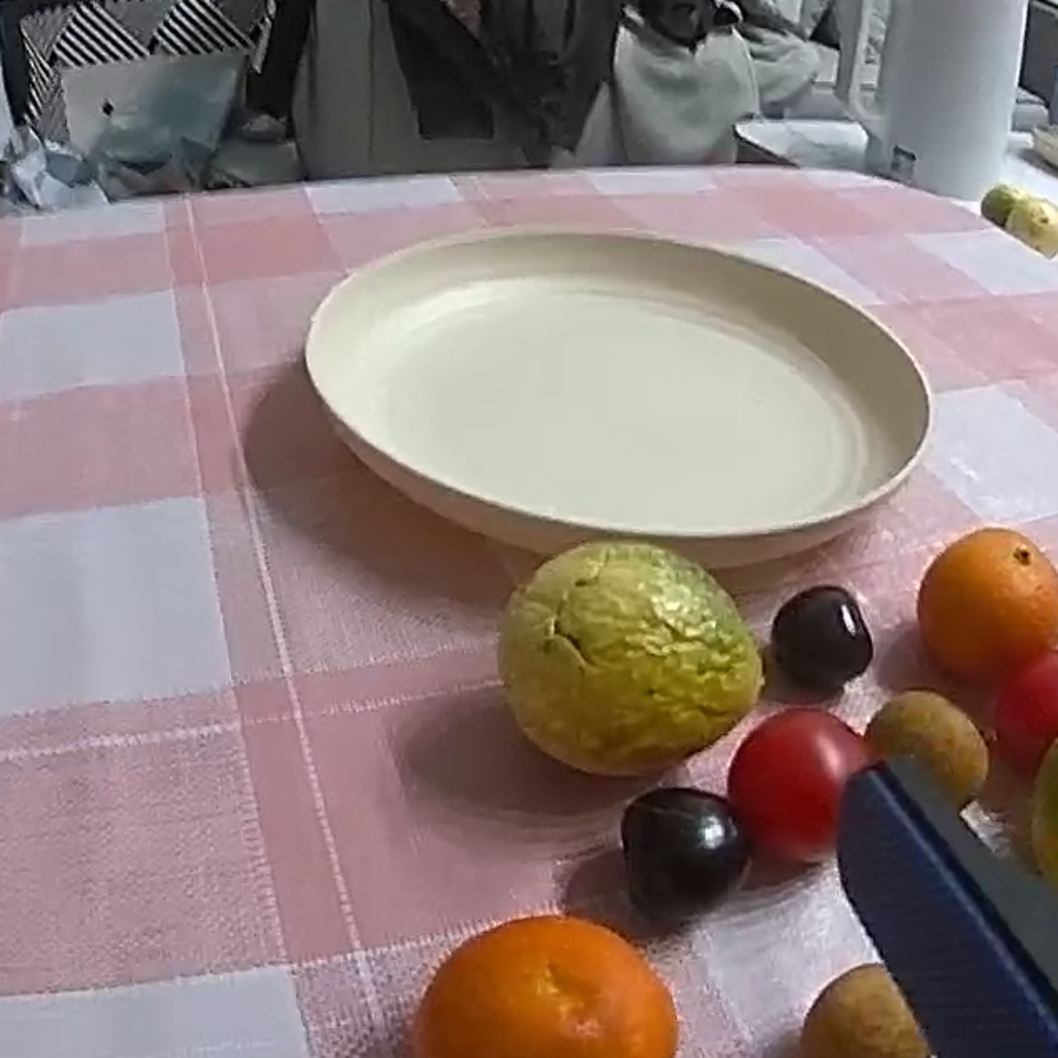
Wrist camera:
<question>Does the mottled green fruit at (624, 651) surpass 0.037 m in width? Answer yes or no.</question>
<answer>yes</answer>
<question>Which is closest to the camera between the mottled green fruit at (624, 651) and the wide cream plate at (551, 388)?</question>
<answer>the mottled green fruit</answer>
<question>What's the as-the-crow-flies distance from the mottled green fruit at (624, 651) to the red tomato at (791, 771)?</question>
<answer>~0.041 m</answer>
